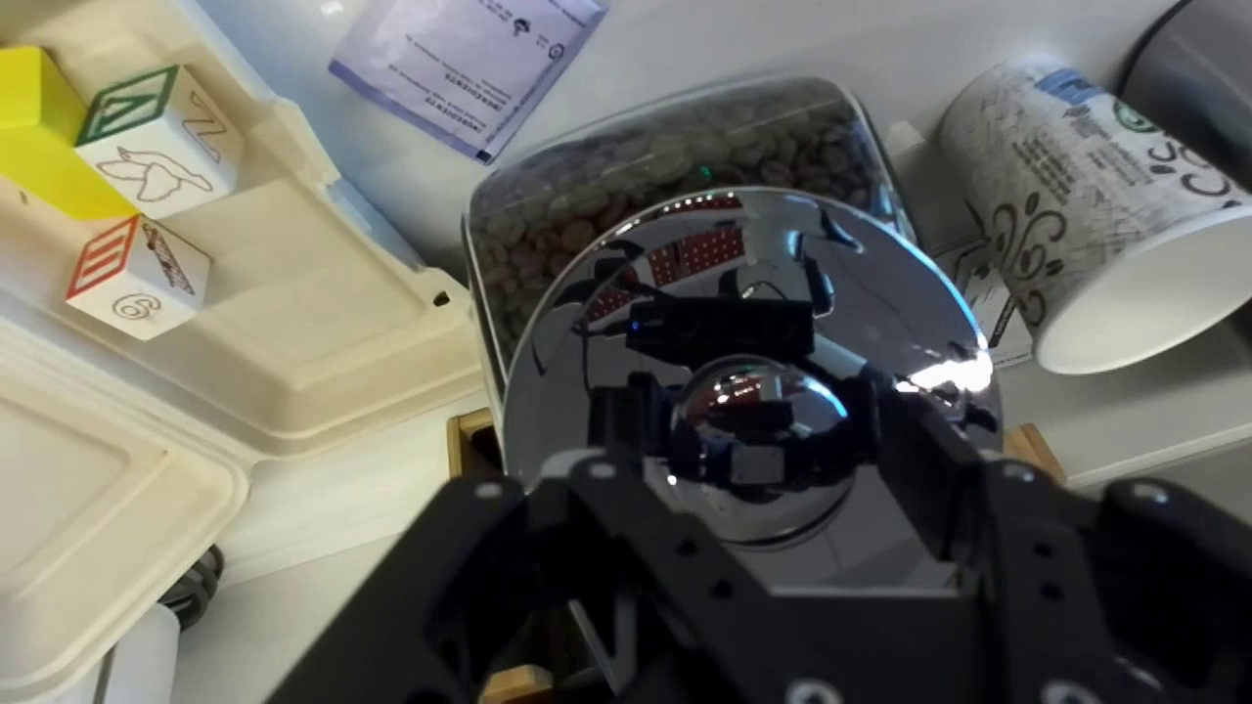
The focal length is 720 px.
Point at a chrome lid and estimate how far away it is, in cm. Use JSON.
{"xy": [732, 242], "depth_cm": 17.9}
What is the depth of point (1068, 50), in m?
0.303
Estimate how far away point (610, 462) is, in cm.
12.4
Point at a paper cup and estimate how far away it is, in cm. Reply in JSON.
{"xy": [1115, 221], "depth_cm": 24.2}
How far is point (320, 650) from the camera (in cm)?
8.3
